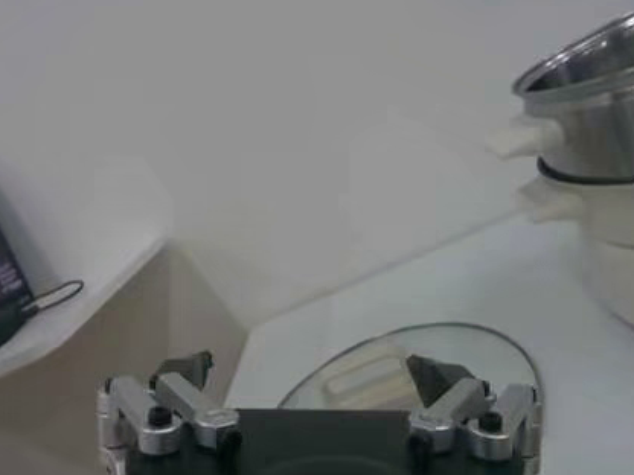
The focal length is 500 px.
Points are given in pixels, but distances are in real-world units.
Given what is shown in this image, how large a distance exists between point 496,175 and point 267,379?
0.443m

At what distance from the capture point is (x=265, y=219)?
0.809 meters

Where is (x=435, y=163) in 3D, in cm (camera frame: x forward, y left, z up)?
(75.8, -17.5, 11.0)

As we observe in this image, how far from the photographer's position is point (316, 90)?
74.2cm

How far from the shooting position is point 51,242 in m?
0.859

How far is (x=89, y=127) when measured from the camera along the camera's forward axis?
790 millimetres

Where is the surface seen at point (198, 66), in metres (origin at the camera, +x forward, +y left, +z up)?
(0.746, 0.178, 0.258)

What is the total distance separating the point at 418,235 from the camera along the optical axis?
793 millimetres

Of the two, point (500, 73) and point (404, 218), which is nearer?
point (500, 73)

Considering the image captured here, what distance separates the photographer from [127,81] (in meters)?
0.763

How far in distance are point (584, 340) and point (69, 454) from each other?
0.975 metres

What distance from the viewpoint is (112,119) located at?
783 mm

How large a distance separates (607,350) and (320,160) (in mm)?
467

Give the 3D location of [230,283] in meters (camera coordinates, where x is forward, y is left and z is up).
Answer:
(0.849, 0.148, -0.079)

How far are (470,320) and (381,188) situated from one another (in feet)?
0.902

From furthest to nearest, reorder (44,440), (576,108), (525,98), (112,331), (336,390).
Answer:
(44,440) → (112,331) → (336,390) → (525,98) → (576,108)

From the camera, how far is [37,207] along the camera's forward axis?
84.1 centimetres

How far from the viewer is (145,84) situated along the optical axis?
0.762 meters

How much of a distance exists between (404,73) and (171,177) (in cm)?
39.4

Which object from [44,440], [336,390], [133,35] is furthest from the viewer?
[44,440]

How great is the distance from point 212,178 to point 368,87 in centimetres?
27.9

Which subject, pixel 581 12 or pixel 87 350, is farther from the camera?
pixel 87 350

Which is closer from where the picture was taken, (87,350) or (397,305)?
(397,305)
